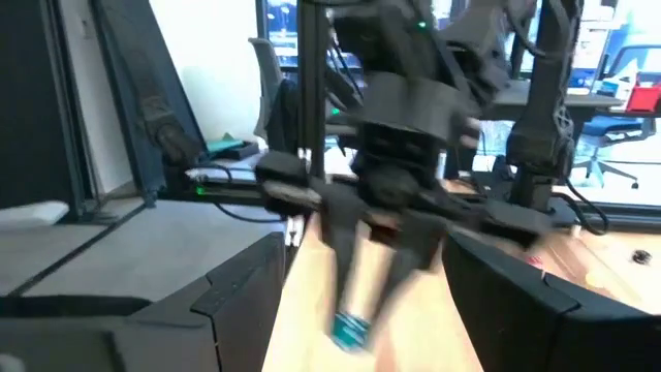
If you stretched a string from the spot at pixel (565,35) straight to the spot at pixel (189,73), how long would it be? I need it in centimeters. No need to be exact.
~318 centimeters.
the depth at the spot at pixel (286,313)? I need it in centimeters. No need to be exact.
~36 centimeters.
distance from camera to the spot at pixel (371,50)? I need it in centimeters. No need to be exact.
~22 centimeters.
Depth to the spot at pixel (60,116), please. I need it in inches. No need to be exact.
~76 inches.
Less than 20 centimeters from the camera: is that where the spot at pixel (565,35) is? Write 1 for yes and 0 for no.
0
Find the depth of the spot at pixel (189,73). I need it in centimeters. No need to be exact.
~301 centimeters.
